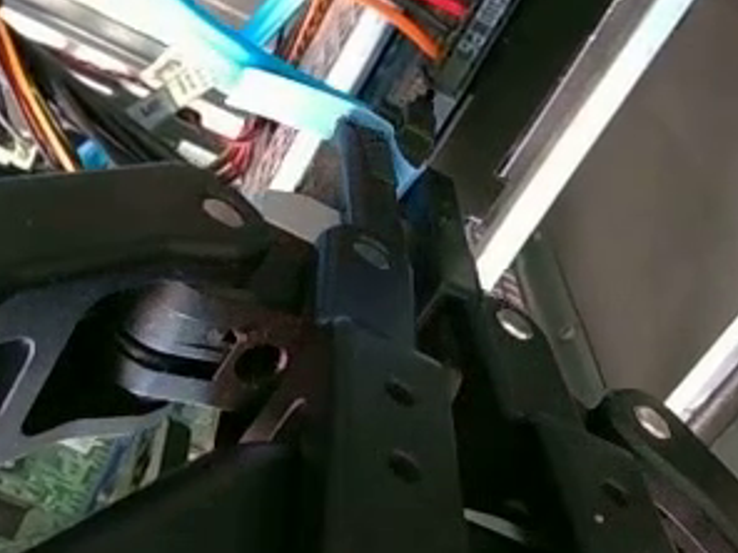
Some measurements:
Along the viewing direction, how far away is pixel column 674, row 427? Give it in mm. 121
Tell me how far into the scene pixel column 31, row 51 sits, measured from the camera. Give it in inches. 9.8
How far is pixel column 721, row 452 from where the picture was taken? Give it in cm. 17.7
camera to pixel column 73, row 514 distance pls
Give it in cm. 39.4
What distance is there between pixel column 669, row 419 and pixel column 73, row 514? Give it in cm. 32.4
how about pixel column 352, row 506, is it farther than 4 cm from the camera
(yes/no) Yes.
